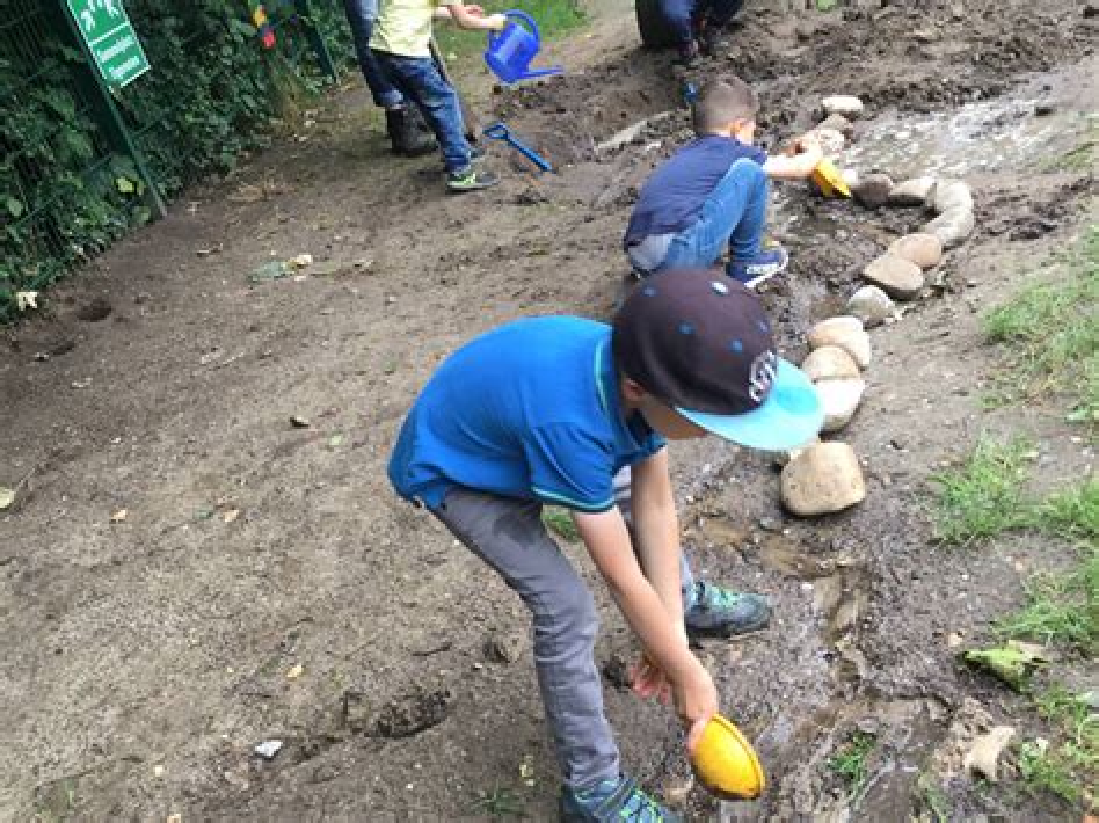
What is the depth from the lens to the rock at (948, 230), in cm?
401.6
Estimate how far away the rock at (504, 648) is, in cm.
260.4
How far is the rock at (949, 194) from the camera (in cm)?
421.5
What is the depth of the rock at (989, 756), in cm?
200.4
